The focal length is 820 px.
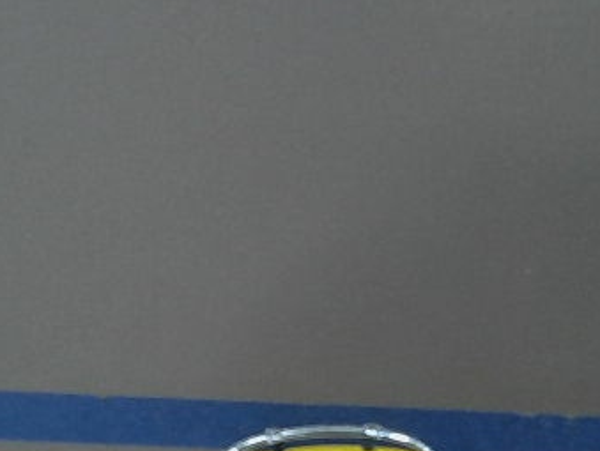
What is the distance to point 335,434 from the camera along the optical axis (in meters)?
0.16

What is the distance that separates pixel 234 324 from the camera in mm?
169

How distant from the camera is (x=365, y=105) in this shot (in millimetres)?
178

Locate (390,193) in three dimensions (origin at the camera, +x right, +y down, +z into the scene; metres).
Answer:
(0.019, -0.007, 0.175)

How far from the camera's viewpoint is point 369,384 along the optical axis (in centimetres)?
16.9

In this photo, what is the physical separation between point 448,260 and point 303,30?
0.189 ft

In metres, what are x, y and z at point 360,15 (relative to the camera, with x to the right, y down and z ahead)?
(0.013, -0.044, 0.181)

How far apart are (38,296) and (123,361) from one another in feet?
0.07

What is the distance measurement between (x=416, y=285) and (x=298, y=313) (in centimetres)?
2.5

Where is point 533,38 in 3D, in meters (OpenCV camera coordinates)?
(0.049, -0.039, 0.182)

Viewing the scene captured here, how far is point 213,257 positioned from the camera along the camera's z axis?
0.17 metres

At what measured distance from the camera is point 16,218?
0.17 metres

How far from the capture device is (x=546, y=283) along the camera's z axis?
0.572 ft

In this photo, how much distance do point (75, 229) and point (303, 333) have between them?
5.2cm

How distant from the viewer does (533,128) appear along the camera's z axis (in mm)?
179

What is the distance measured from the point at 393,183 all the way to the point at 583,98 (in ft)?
0.14

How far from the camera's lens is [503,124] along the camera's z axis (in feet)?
0.59

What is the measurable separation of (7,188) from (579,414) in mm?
128
